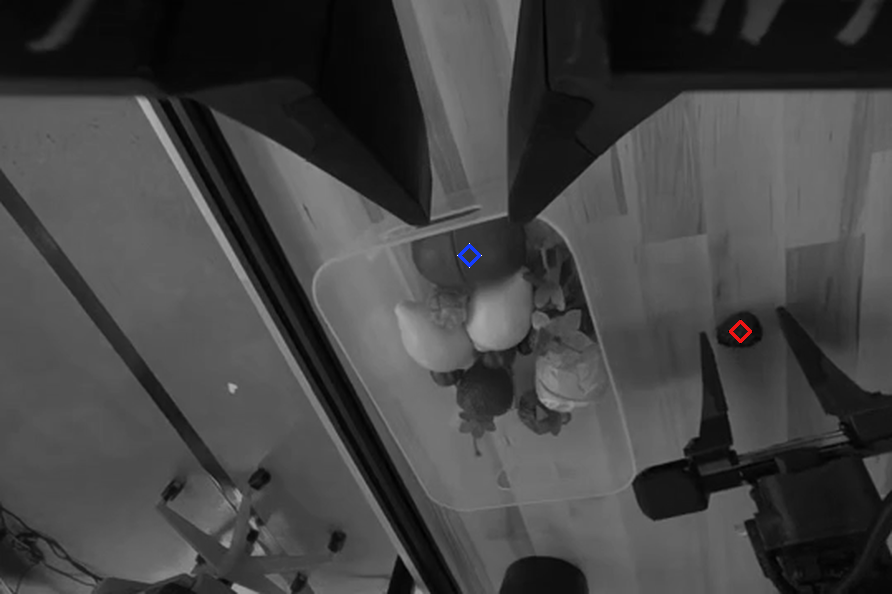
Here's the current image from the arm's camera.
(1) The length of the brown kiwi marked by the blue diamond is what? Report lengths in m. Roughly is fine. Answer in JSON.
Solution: {"estimate_m": 0.06}
